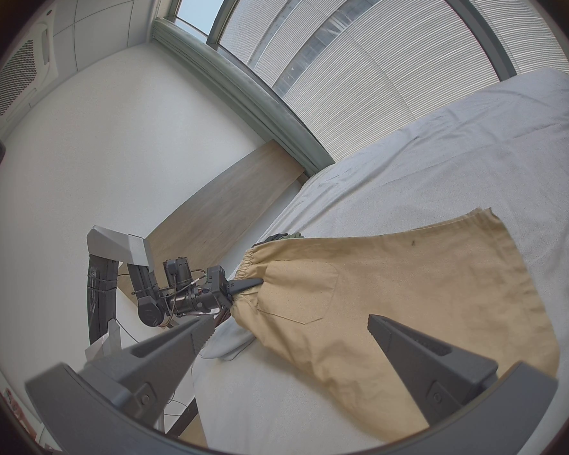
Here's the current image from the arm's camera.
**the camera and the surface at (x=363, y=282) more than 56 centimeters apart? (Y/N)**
N

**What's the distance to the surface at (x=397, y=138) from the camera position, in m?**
~0.641 meters

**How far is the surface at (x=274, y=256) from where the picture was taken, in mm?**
~349 millimeters

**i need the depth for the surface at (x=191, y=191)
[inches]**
~38.2 inches

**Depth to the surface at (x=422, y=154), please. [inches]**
~15.2 inches

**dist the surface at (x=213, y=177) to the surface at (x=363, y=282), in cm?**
~111.8 centimeters

